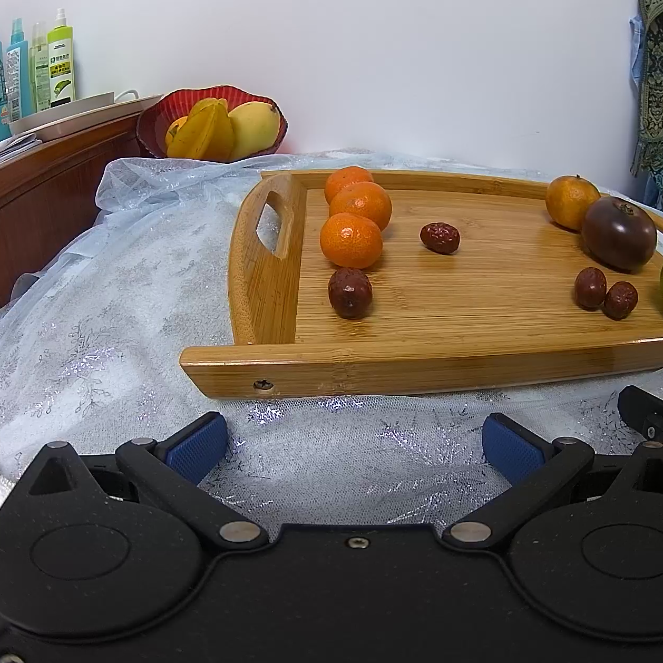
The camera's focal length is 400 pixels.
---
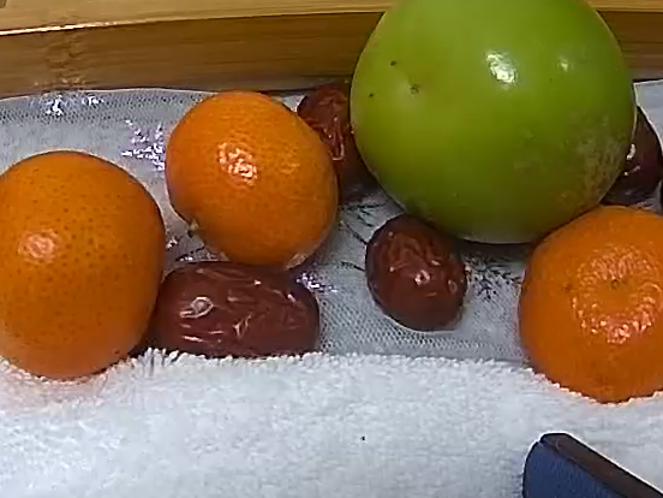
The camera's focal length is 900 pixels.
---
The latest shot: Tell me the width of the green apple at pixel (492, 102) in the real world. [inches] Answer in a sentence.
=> I'd estimate 2.2 inches.
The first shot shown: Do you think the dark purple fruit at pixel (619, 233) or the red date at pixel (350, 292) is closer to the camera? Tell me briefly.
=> The red date.
